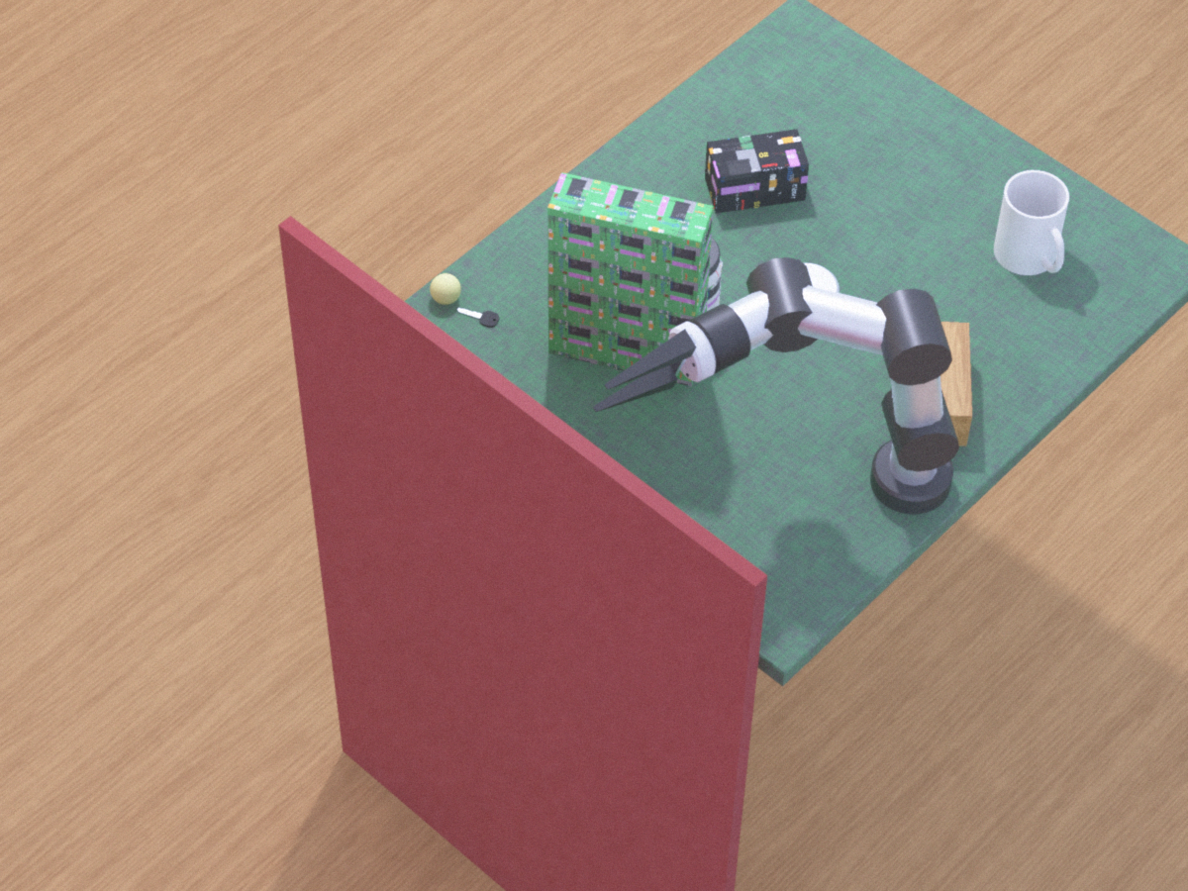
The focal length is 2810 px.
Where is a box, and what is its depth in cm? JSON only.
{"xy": [756, 170], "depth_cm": 368.7}
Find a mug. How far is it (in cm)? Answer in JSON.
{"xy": [1032, 224], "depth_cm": 359.9}
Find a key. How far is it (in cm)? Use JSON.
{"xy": [483, 318], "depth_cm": 362.3}
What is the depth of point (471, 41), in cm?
523.1
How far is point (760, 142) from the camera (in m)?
3.718
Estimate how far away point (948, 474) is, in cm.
344.1
